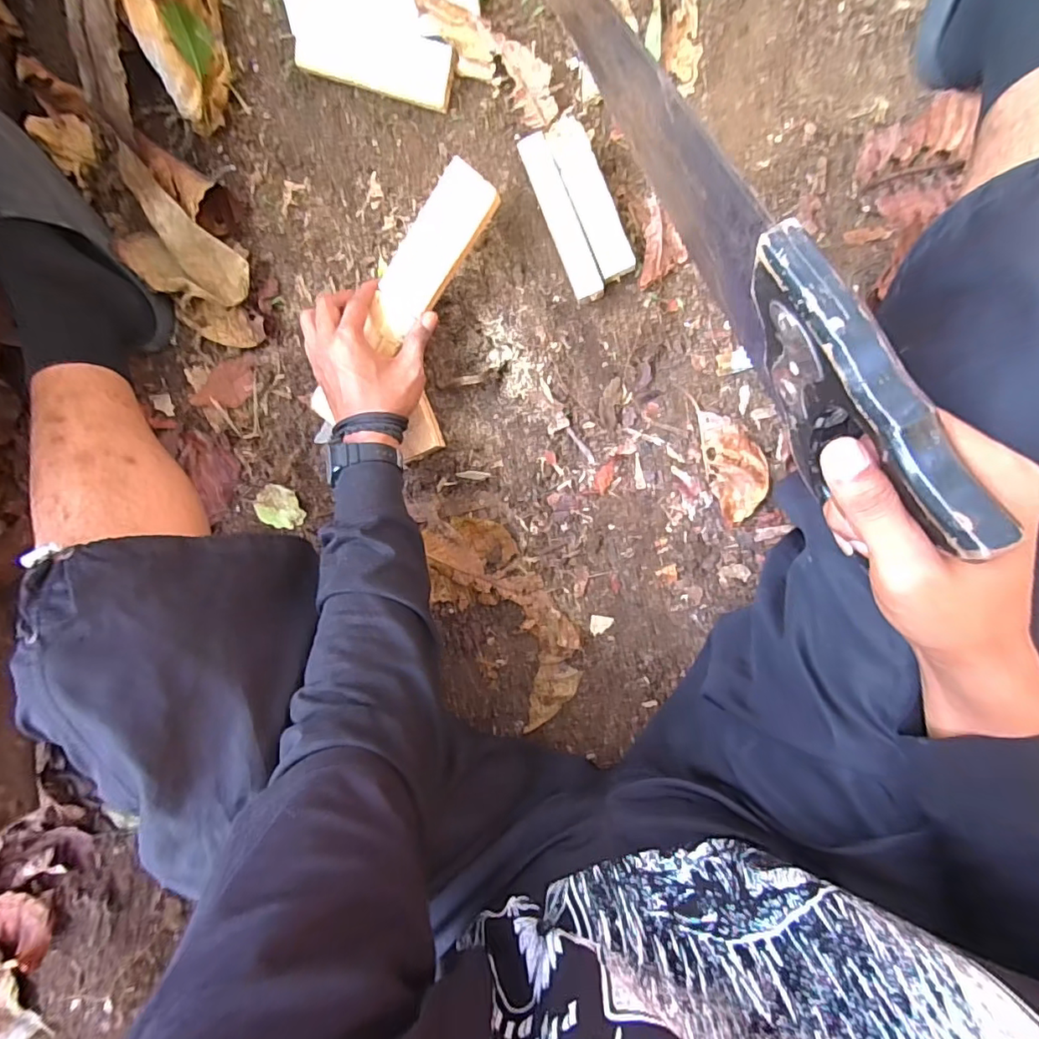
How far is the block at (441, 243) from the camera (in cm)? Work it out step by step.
Edges: (480, 174), (374, 349)
Physical span ≈ 19.7 cm
Span in the image = √((480 - 374)² + (349 - 174)²) = 205 px
Focal length ≈ 530 px
Distance from the camera = focal length × physical span / span in the image = 530 × 19.7 / 205 = 50.9 cm
